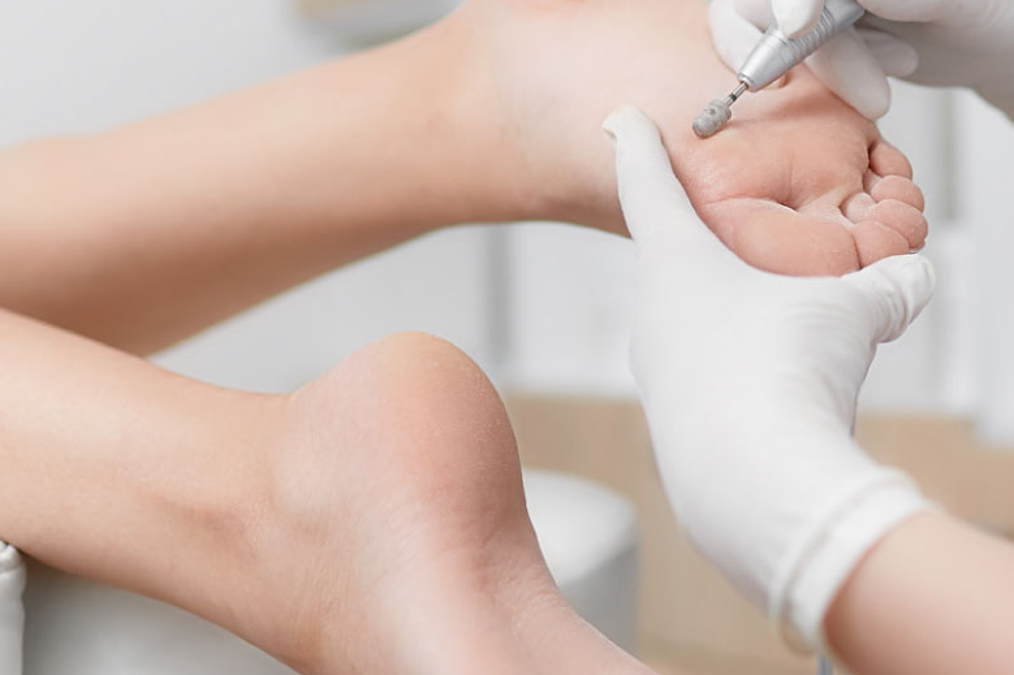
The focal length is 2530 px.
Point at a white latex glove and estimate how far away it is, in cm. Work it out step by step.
Position in the image: (759, 394)
Edges: (635, 109), (824, 641)
Apparent size = sqrt((824 - 635)**2 + (641 - 109)**2) = 565 px
Real size ~ 15.6 cm
Depth = focal length * real size / apparent size = 2530 * 15.6 / 565 = 69.9 cm
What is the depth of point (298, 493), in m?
0.782
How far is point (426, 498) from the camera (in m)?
0.771
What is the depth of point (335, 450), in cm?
78.9
